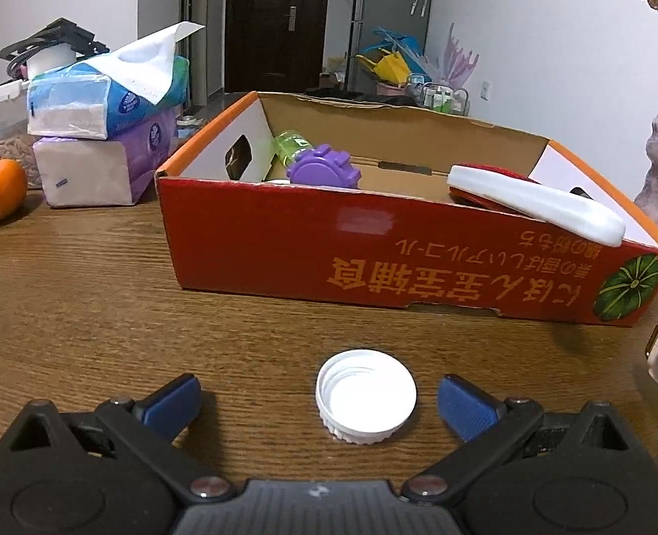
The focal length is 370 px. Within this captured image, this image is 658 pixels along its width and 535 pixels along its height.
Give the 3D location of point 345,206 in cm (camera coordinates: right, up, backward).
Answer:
(0.7, 2.7, -16.4)

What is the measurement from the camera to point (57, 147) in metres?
0.237

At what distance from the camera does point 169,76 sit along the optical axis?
0.266m

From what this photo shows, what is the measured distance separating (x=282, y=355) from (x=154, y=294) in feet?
0.285

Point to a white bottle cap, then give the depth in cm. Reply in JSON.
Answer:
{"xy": [366, 402], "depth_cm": 13.9}

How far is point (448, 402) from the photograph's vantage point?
0.127m

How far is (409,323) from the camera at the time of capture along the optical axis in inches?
7.77

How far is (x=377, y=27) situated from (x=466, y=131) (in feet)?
8.338

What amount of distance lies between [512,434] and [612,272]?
0.552 ft

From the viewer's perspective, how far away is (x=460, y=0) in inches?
65.93

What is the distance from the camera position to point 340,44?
3837 mm

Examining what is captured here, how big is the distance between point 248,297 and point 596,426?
17.5cm

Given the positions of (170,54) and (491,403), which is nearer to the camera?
(491,403)

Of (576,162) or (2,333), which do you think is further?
(576,162)

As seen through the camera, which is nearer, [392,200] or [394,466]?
[394,466]

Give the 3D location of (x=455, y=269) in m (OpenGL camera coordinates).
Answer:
(0.064, -0.001, -0.184)

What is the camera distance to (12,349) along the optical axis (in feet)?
0.488

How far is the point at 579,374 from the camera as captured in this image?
6.86 inches
